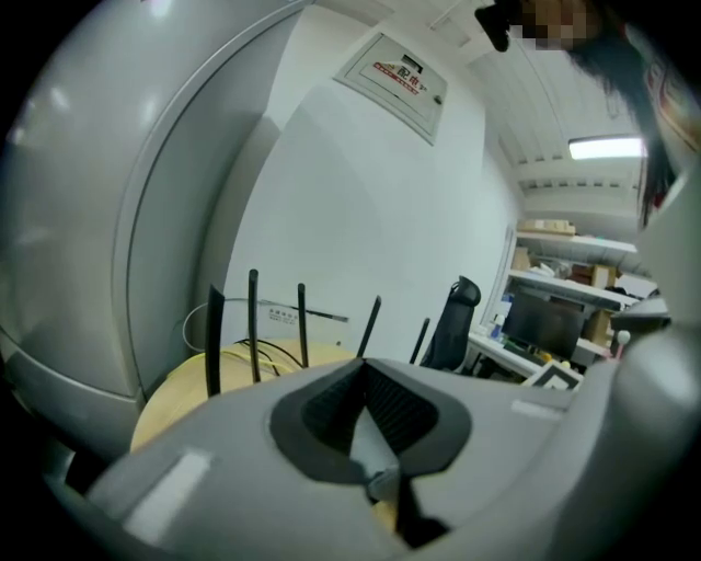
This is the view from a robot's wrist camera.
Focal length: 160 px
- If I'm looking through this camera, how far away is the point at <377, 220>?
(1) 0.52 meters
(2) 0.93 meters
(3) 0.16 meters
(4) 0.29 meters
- 1
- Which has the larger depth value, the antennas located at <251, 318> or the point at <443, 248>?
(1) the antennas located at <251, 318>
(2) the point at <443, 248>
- 2
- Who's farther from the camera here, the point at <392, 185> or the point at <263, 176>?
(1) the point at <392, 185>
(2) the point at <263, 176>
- 1
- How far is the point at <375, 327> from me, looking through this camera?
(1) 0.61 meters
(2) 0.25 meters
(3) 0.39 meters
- 1
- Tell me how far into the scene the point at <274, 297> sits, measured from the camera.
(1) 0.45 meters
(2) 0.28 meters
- 1
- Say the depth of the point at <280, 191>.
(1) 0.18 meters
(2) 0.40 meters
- 2
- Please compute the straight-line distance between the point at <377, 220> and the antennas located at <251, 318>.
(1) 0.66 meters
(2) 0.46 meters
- 2
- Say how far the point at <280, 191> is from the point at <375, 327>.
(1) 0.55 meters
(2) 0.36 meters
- 1
